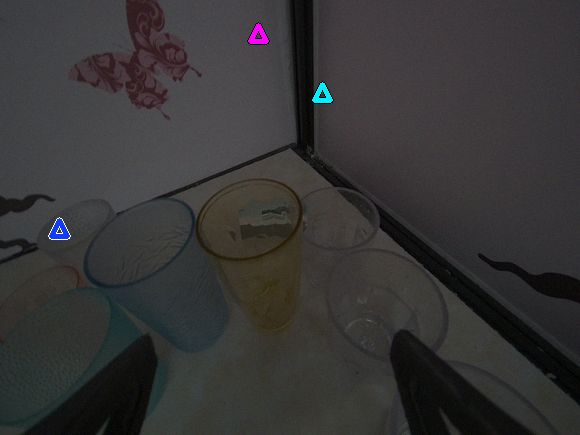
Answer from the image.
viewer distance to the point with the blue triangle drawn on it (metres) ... 0.264
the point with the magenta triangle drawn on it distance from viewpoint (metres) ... 0.423
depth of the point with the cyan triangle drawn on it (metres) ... 0.469
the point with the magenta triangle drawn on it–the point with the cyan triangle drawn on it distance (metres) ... 0.153
